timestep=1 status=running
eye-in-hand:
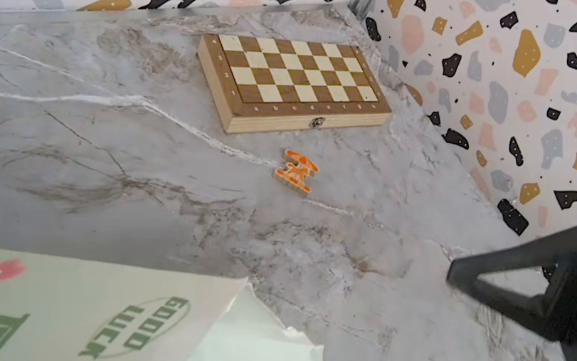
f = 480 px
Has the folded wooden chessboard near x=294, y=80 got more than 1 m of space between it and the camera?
no
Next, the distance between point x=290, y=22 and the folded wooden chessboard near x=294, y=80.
0.147 m
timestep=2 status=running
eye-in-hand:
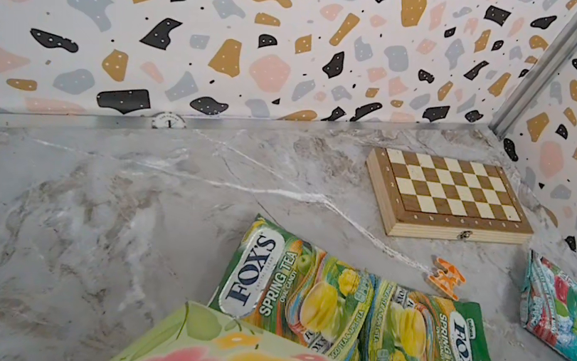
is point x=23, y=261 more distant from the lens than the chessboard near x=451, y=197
no
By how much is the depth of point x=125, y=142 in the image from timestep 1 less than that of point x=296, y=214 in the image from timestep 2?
0.079 m
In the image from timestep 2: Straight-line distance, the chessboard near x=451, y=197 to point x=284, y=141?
0.243 m
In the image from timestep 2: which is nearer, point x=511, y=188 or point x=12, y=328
point x=12, y=328
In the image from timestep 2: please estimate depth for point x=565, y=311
0.572 m
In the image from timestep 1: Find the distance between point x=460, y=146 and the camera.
0.779 m
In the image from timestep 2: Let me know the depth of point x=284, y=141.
0.652 m
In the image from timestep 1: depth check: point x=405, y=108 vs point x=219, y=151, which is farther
point x=405, y=108
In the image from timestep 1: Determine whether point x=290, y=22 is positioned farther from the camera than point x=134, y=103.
yes
